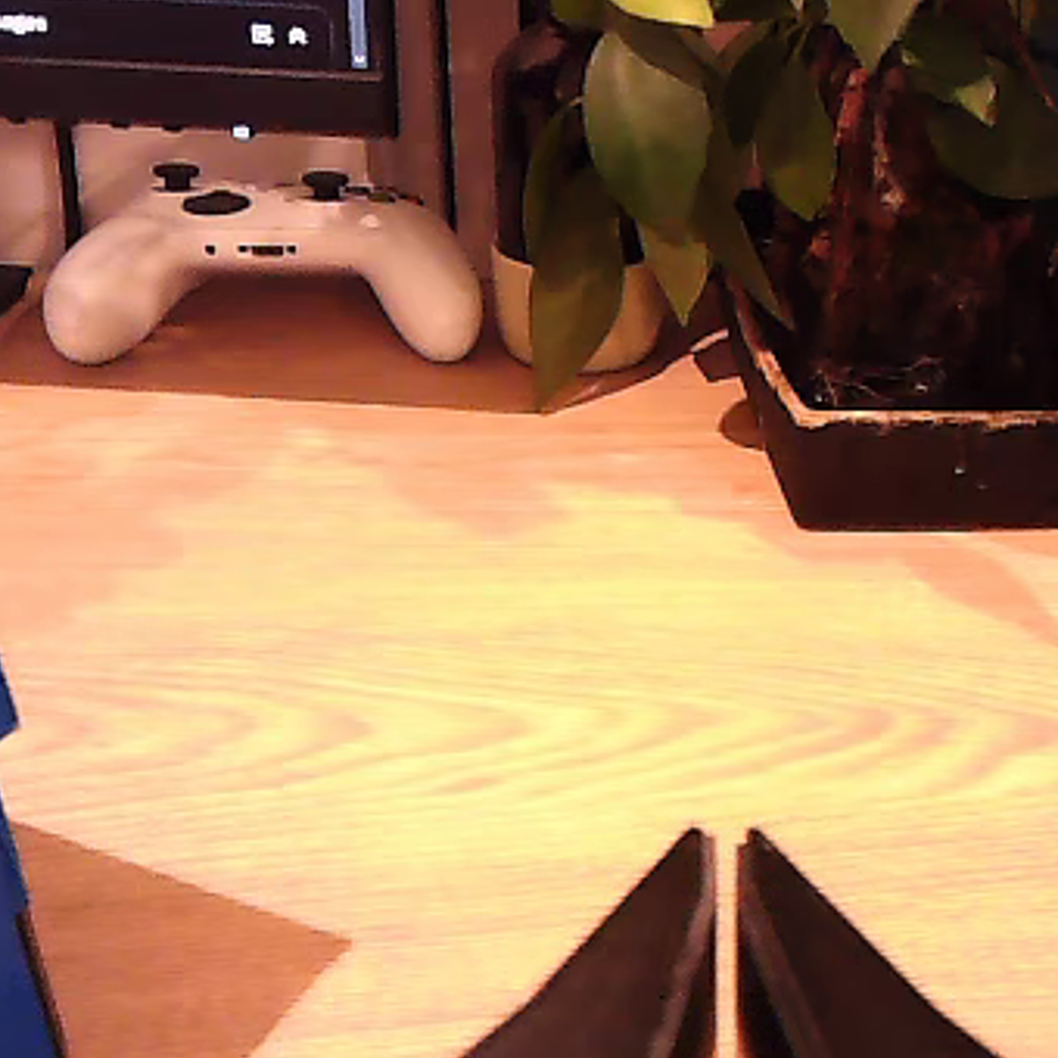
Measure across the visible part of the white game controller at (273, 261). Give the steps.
True size ≈ 14.8 cm
Edge pixels: (60, 263), (464, 260)
Size in pixels = √((464 − 60)² + (263 − 260)²) = 404 px
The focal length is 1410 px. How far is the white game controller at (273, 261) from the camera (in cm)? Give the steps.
Depth = focal length × true size / size in pixels = 1410 × 14.8 / 404 = 51.7 cm
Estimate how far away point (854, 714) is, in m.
0.37
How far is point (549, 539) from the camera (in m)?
0.44
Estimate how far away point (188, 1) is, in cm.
40.0
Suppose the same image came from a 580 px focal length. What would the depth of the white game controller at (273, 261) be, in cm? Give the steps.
Depth = focal length × true size / size in pixels = 580 × 14.8 / 404 = 21.2 cm
